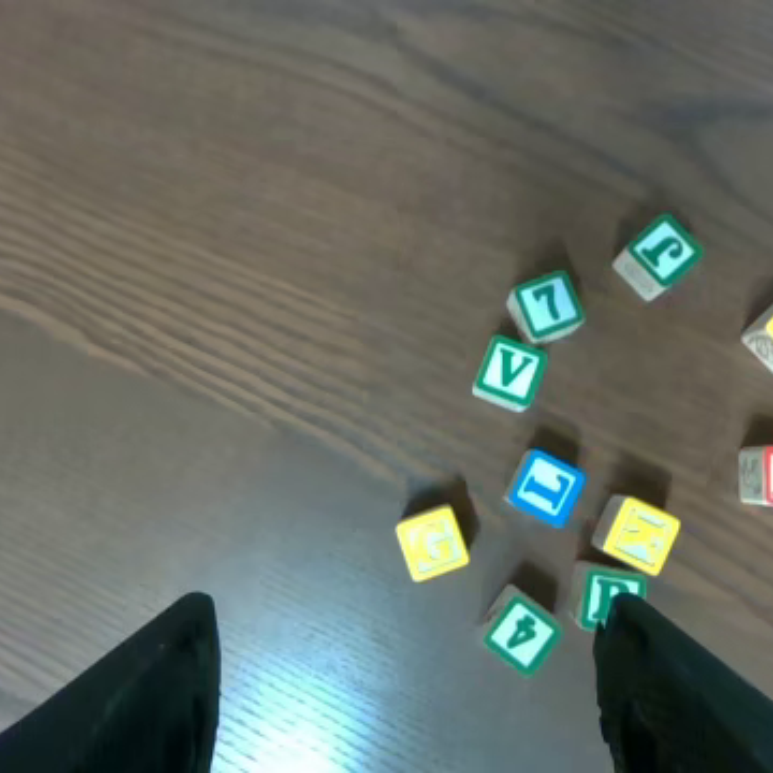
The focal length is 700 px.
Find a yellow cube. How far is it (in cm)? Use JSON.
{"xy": [638, 529], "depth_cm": 34.6}
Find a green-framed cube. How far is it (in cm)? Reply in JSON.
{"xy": [542, 301], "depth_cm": 36.2}
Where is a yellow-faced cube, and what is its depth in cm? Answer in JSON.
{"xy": [428, 533], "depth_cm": 35.1}
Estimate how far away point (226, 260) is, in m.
0.404
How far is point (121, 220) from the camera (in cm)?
41.0
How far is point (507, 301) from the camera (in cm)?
38.3
